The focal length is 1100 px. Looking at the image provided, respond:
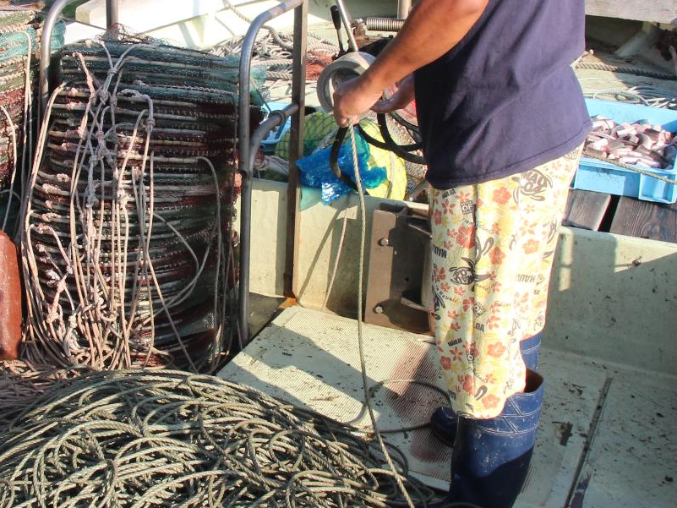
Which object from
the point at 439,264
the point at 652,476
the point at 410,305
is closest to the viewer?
the point at 439,264

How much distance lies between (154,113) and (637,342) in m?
1.66

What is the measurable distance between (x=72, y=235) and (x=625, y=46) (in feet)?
15.2

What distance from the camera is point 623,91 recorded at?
19.9 feet

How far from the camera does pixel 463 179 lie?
7.76 ft

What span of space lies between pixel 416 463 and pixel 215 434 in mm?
605

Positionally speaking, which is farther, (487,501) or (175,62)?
(175,62)

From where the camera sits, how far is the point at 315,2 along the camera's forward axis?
6765mm

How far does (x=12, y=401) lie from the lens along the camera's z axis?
320 cm

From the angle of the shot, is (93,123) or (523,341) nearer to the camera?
(523,341)

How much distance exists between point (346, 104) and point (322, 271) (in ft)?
4.52

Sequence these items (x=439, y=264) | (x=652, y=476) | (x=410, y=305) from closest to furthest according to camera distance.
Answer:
(x=439, y=264) → (x=652, y=476) → (x=410, y=305)

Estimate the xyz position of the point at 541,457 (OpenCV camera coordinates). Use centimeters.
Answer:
(54, 55, 310)

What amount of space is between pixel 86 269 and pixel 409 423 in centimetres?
113

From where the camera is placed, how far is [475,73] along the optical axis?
7.61 ft

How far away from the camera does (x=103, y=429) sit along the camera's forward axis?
2.65 metres

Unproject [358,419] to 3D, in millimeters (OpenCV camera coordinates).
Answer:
(53, 471, 3195)

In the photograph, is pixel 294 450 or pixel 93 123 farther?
pixel 93 123

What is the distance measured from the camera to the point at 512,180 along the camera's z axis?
2356 mm

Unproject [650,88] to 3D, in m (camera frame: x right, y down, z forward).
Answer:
(1.69, -0.91, 6.29)

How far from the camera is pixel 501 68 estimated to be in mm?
2299

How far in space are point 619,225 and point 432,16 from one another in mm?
2440

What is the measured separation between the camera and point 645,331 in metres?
3.52
